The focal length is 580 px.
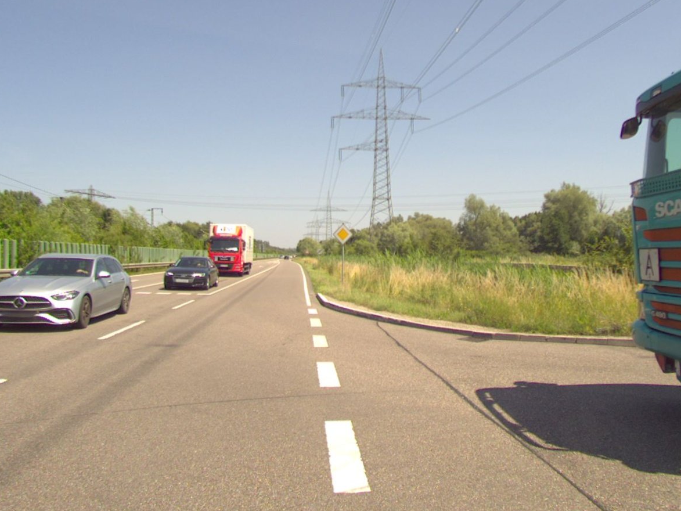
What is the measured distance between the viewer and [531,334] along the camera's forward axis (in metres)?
11.1

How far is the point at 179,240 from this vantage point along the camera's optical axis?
7338 cm

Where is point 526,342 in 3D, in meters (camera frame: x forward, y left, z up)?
(10.36, -3.35, -1.51)

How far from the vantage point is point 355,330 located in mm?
12550

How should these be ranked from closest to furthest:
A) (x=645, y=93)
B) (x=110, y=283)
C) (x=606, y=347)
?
(x=645, y=93) < (x=606, y=347) < (x=110, y=283)

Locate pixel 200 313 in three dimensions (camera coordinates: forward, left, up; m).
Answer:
(15.56, 3.72, -1.49)

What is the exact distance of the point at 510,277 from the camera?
16633 millimetres

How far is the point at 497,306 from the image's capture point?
41.1 feet

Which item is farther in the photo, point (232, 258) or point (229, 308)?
point (232, 258)

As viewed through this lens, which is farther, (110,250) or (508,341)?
(110,250)

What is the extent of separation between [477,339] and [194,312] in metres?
8.30

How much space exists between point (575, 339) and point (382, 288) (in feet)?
37.4

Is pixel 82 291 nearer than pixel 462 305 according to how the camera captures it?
Yes

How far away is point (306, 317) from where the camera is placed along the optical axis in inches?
596

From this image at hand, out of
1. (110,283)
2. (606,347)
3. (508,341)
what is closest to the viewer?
(606,347)

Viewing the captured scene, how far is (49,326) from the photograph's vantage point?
12.0m

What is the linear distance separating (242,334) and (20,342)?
12.6ft

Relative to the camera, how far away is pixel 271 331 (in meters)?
12.1

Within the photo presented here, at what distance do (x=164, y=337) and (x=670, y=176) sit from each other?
8.81m

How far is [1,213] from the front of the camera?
30.5 metres

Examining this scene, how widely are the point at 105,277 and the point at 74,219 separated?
30829 millimetres

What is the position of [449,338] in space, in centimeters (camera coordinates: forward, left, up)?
(1117, -211, -156)

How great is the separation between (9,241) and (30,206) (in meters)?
3.10
